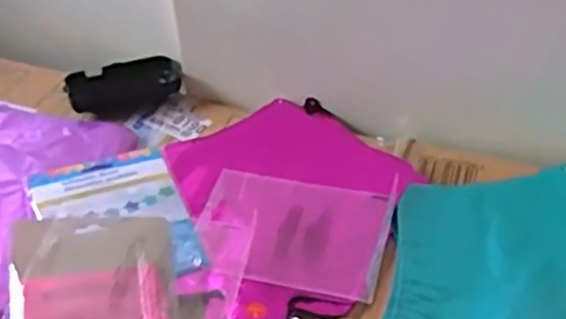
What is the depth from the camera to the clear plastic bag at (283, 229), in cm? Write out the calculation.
Edges: (196, 223), (383, 253)
Actual size across the view ≈ 15.2 cm
Size in the image = √((383 - 196)² + (253 - 223)²) = 189 px
Focal length ≈ 710 px
Depth = focal length × actual size / size in the image = 710 × 15.2 / 189 = 57.1 cm
